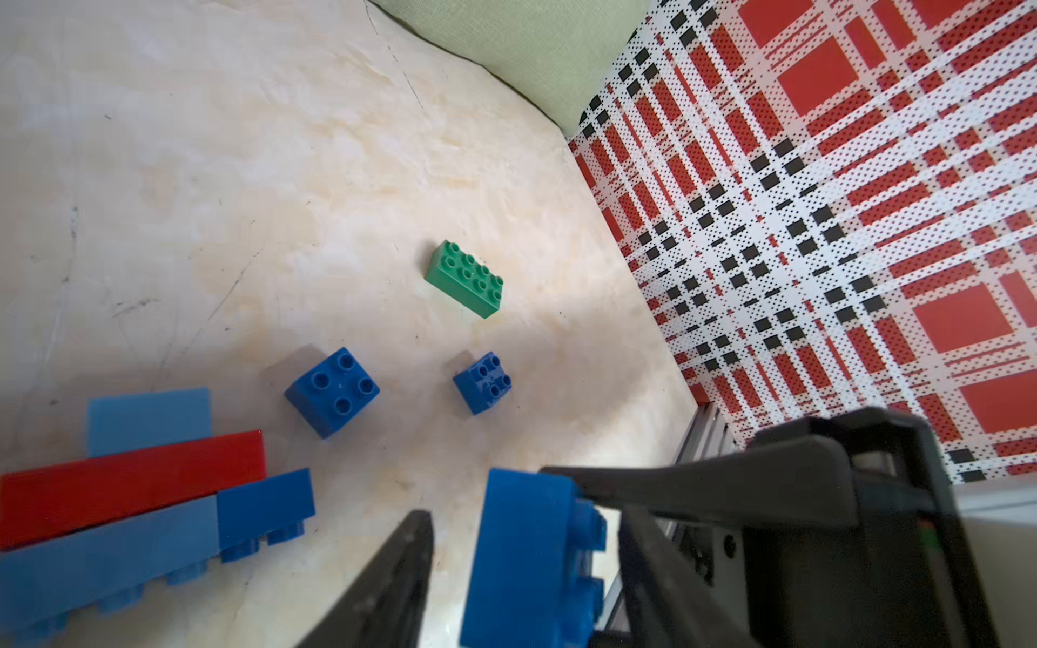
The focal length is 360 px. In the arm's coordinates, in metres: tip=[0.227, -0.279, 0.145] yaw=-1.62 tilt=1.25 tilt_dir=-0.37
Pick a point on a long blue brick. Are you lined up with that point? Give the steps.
Long blue brick: at (527, 560)
Going straight down, the gripper lands at: (325, 568)
Gap right in the image ≈ -0.012 m (measured in the arm's xy plane; from this camera angle, the point appears right of the landing spot)
Gap up in the image ≈ -0.010 m (measured in the arm's xy plane; from this camera angle, the point appears above the landing spot)
Image right, in the arm's axes = (cos(yaw), sin(yaw)) = (cos(-1.62), sin(-1.62)) = (-0.049, -0.999)
Image up, in the arm's axes = (-sin(yaw), cos(yaw)) = (0.999, -0.049)
Move = gap right × image right + gap up × image up = -0.012 × (-0.049, -0.999) + (-0.010) × (0.999, -0.049) = (-0.009, 0.012) m
Goal = tip + move = (0.227, -0.279) + (-0.009, 0.012) = (0.218, -0.267) m
Distance to move = √((-0.009)² + 0.012²) = 0.015 m
Lined up (within 0.02 m)? 0.015 < 0.02, so yes
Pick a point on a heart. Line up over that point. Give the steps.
Heart: at (129, 493)
Going straight down, the gripper lands at: (325, 568)
Gap right in the image ≈ -0.079 m
Gap up in the image ≈ 0.013 m
Image right, in the arm's axes = (cos(yaw), sin(yaw)) = (cos(-1.62), sin(-1.62)) = (-0.049, -0.999)
Image up, in the arm's axes = (-sin(yaw), cos(yaw)) = (0.999, -0.049)
Move = gap right × image right + gap up × image up = -0.079 × (-0.049, -0.999) + 0.013 × (0.999, -0.049) = (0.017, 0.078) m
Goal = tip + move = (0.227, -0.279) + (0.017, 0.078) = (0.244, -0.201) m
Distance to move = √(0.017² + 0.078²) = 0.080 m
Lined up before the move (within 0.02 m)? 0.080 ≥ 0.02, so no
